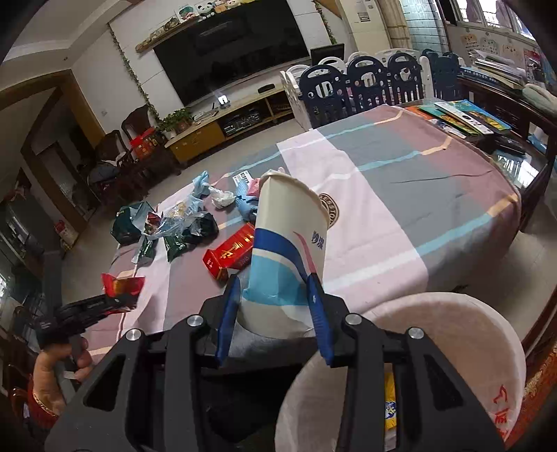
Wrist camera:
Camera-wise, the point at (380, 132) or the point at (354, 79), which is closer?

The point at (380, 132).

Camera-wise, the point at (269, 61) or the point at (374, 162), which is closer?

The point at (374, 162).

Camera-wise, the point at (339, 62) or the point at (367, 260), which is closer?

The point at (367, 260).

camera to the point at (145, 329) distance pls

298 millimetres.

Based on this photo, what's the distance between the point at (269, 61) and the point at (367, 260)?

2708 millimetres.

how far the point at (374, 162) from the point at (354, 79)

1332 millimetres.

